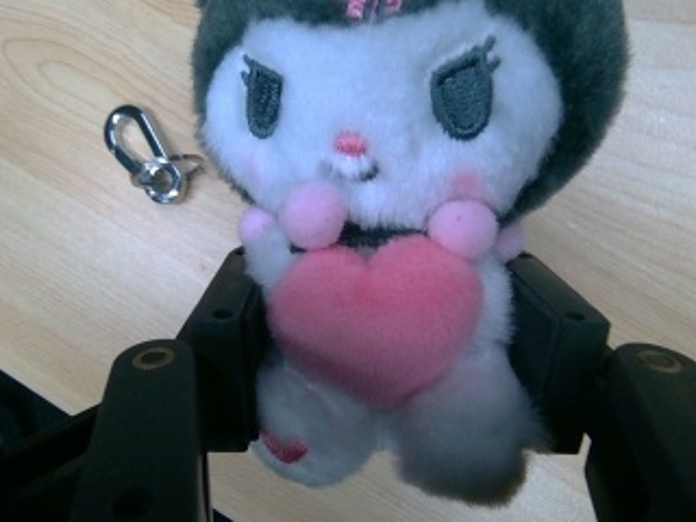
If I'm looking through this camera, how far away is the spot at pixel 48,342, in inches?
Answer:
About 8.6 in from the camera.
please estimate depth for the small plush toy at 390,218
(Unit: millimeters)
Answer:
Roughly 77 mm from the viewpoint.
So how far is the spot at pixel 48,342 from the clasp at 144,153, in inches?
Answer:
Roughly 4.0 in.
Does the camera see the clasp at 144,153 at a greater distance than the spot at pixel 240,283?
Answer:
yes
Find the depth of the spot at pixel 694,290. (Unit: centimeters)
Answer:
Close to 17.6 cm.
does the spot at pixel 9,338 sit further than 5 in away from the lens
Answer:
yes
